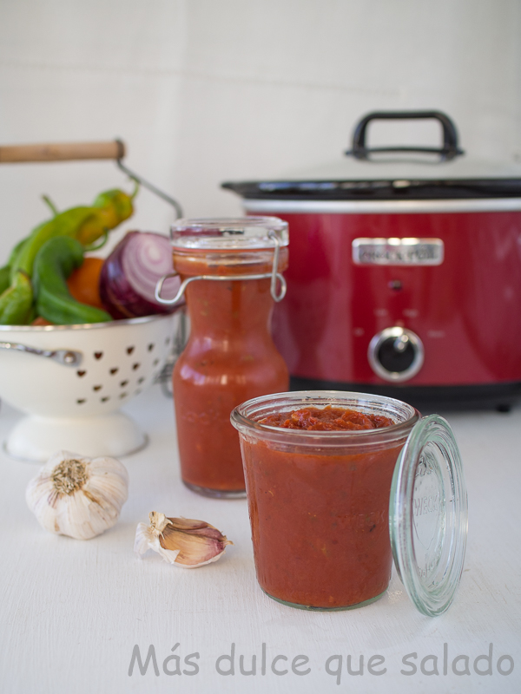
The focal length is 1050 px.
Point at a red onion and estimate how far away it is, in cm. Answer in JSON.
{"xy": [138, 276], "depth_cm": 70.2}
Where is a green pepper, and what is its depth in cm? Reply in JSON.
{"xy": [56, 284], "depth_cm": 70.2}
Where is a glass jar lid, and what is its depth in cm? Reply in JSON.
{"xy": [429, 515], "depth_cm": 52.8}
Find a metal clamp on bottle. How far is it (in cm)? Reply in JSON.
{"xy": [234, 278], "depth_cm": 63.3}
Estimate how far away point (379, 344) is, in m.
0.748
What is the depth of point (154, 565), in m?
0.575
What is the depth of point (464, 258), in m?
0.737
